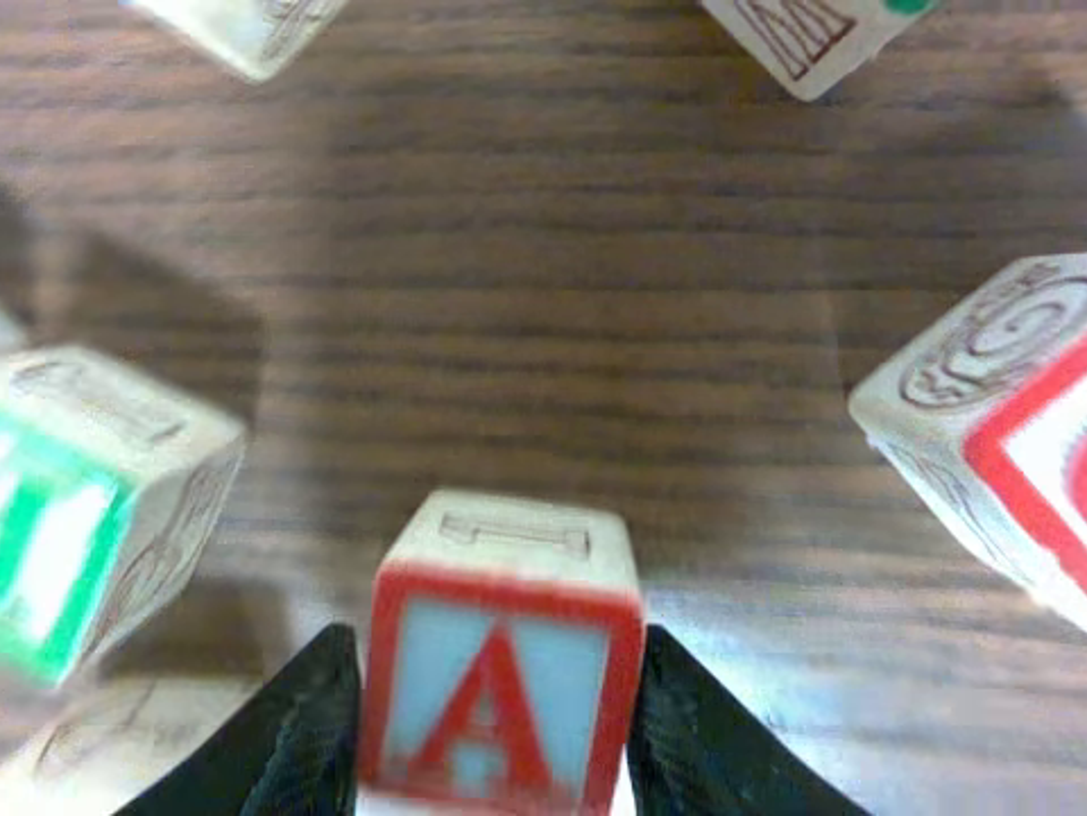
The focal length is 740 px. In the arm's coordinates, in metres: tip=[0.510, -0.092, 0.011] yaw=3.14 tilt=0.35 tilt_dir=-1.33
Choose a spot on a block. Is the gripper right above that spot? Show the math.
Block: pixel (508, 590)
Going straight down, the gripper lands at: (478, 668)
Offset right in the image: about 0.005 m
Offset up in the image: about 0.017 m
Image right, in the arm's axes = (cos(yaw), sin(yaw)) = (cos(3.14), sin(3.14)) = (-1.000, 0.002)
Image up, in the arm's axes = (-sin(yaw), cos(yaw)) = (-0.002, -1.000)
Move = offset right * image right + offset up * image up = 0.005 * (-1.000, 0.002) + 0.017 * (-0.002, -1.000) = (-0.005, -0.017) m
Target = tip + move = (0.510, -0.092) + (-0.005, -0.017) = (0.505, -0.109) m
Distance to move = sqrt((-0.005)^2 + (-0.017)^2) = 0.018 m
Lined up (within 0.02 m)? 0.018 < 0.02, so yes
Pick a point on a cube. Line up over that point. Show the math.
Cube: pixel (60, 472)
Going straight down, the gripper lands at: (478, 668)
Offset right in the image: about -0.046 m
Offset up in the image: about 0.027 m
Image right, in the arm's axes = (cos(yaw), sin(yaw)) = (cos(3.14), sin(3.14)) = (-1.000, 0.002)
Image up, in the arm's axes = (-sin(yaw), cos(yaw)) = (-0.002, -1.000)
Move = offset right * image right + offset up * image up = -0.046 * (-1.000, 0.002) + 0.027 * (-0.002, -1.000) = (0.046, -0.027) m
Target = tip + move = (0.510, -0.092) + (0.046, -0.027) = (0.556, -0.119) m
Distance to move = sqrt(0.046^2 + (-0.027)^2) = 0.053 m
Lined up before moving (within 0.02 m)? 0.053 >= 0.02, so no
